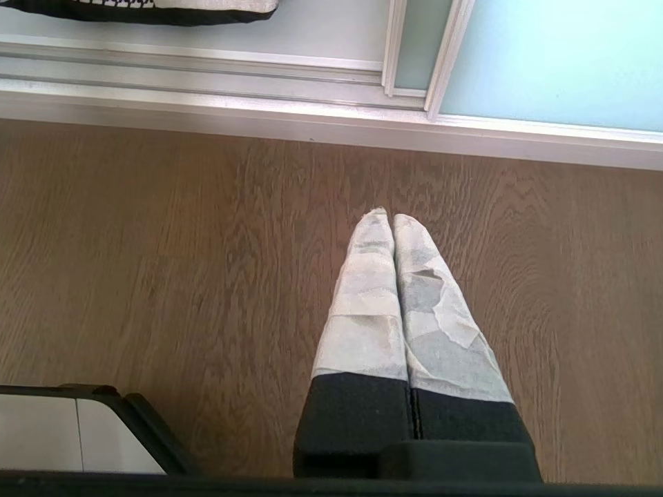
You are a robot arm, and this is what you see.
[request] Find the real distance, not the image one, between the wooden floor near (x=112, y=263) and the surface at (x=175, y=322). Tell me briefly.
[reply] Approximately 14.1 centimeters.
[request] Find the real distance, not the image one, between the surface at (x=295, y=20) and the surface at (x=585, y=190). Tell me briefly.
[reply] Approximately 53.9 centimeters.
[request] Find the real distance, not the image one, between the surface at (x=551, y=435) and the surface at (x=255, y=348). Tell me briefly.
[reply] Approximately 44.3 centimeters.
[request] Find the real distance, not the image one, between the surface at (x=295, y=232) and the surface at (x=648, y=437). Tell me briefly.
[reply] Approximately 59.9 centimeters.
[request] Give me the range from the camera to the wooden floor near (x=112, y=263). Answer in a sentence.
[reply] It's about 69.8 centimeters away.
[request] What is the distance between the camera and the surface at (x=295, y=20)? Tell me briefly.
[reply] 68.4 centimeters from the camera.
